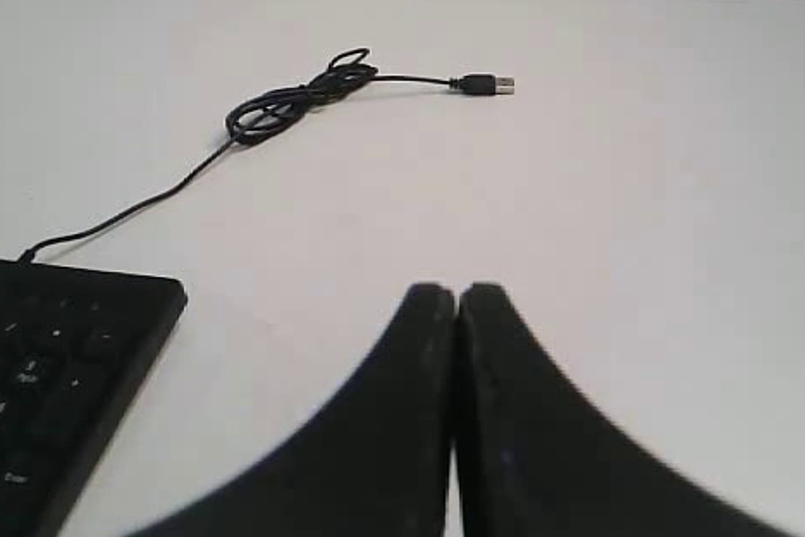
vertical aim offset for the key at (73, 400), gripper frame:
down by 11.9 centimeters
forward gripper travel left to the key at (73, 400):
15.9 centimeters
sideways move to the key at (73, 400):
left by 13.4 centimeters
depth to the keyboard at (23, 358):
32.5 centimeters
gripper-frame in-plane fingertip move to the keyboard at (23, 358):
left by 15.9 centimeters and down by 11.3 centimeters
